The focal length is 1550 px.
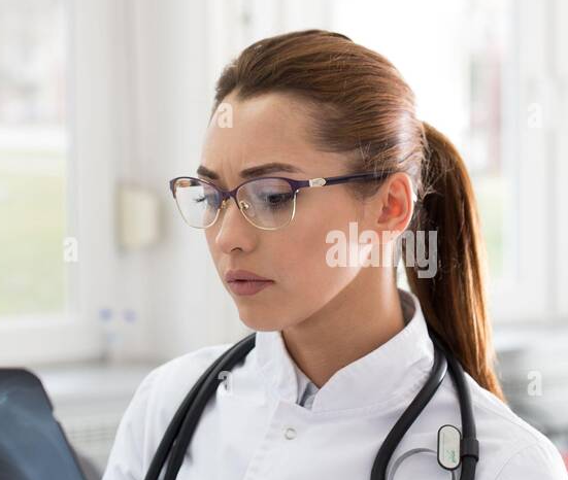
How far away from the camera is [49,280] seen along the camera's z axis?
3.45 m

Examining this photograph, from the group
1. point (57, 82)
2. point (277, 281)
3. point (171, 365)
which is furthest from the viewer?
point (57, 82)

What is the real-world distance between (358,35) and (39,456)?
8.79 feet

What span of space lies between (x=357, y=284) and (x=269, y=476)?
189 mm

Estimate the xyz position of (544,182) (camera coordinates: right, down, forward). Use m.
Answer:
(0.67, -0.15, 3.99)

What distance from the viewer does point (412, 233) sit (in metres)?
1.45

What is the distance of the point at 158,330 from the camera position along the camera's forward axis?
3496 mm

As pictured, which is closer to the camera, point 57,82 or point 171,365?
point 171,365

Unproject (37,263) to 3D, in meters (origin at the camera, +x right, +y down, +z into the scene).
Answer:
(-0.54, 0.05, 3.43)

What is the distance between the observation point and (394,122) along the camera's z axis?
135 cm

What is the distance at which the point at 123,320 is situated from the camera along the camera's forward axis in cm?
349

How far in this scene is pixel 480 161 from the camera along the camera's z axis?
12.9ft

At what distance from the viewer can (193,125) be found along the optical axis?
10.8 ft

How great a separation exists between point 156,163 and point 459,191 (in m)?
2.05

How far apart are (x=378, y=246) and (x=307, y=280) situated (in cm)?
10

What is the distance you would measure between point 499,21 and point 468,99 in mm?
214

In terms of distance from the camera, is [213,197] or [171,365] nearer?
[213,197]

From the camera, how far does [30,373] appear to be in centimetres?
114

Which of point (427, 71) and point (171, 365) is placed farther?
point (427, 71)

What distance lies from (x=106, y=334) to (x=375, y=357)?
7.08 ft

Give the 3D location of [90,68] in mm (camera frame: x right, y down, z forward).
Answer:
(-421, -373, 3434)

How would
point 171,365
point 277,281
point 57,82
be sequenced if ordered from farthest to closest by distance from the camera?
1. point 57,82
2. point 171,365
3. point 277,281

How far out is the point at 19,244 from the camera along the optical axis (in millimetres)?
3406
